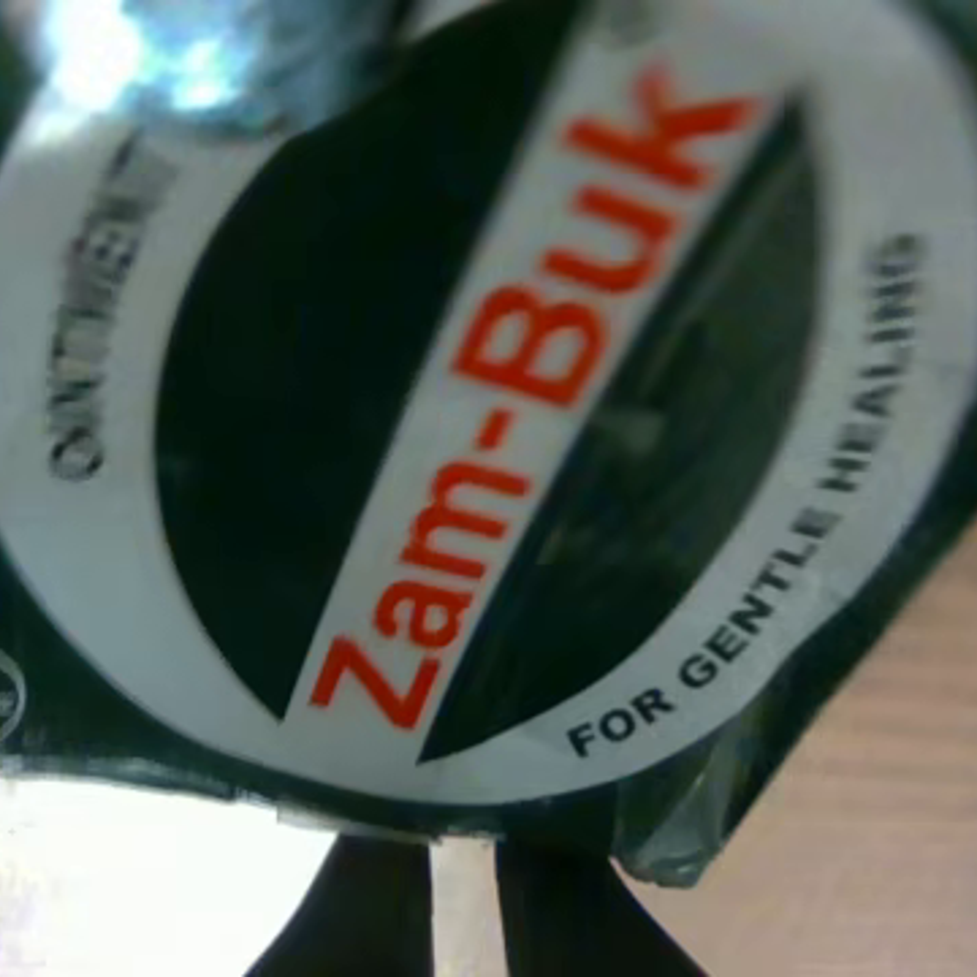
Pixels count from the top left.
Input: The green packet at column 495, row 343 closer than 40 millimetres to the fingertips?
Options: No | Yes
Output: No
